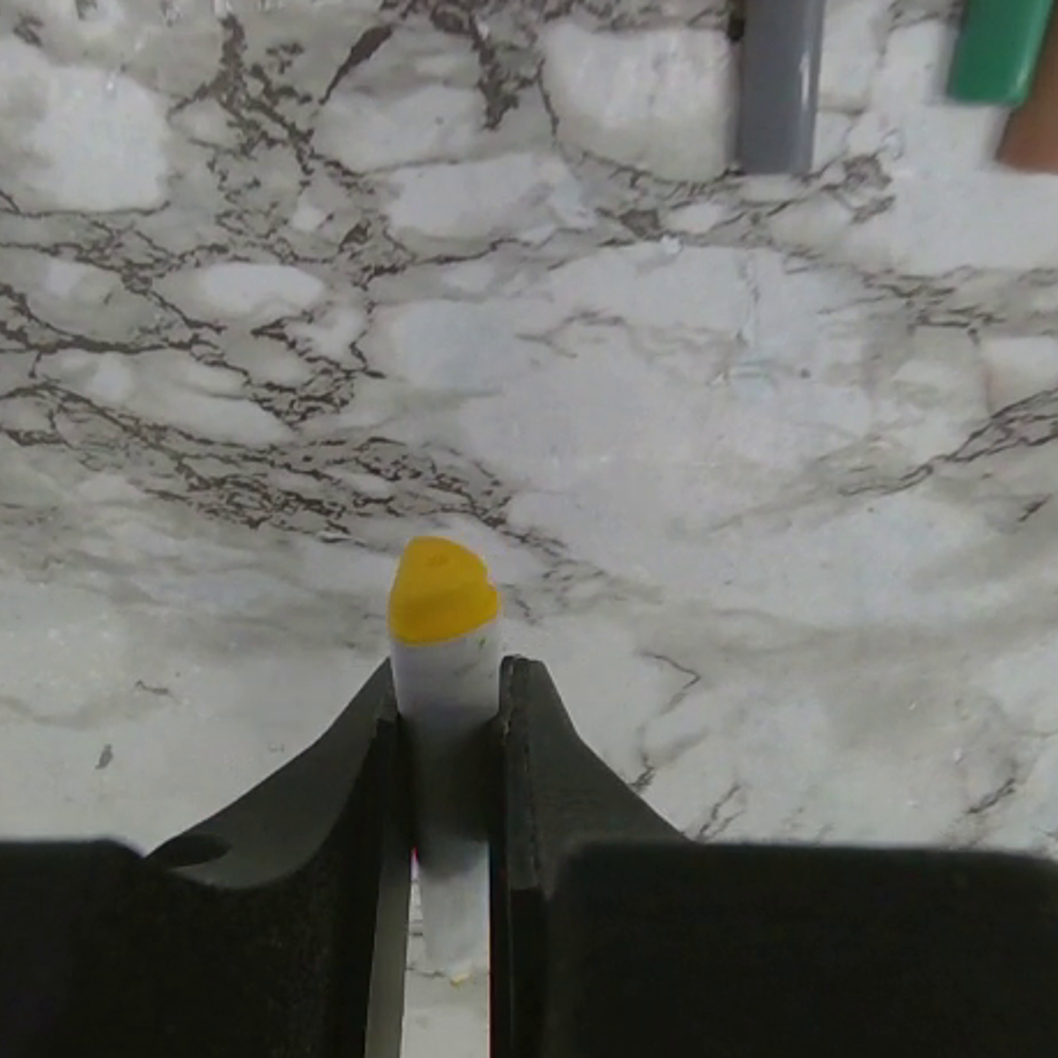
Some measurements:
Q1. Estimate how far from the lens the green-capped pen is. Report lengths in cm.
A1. 15 centimeters

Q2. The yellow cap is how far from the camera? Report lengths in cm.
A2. 11 centimeters

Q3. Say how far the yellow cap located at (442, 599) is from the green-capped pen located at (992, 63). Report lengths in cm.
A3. 13 centimeters

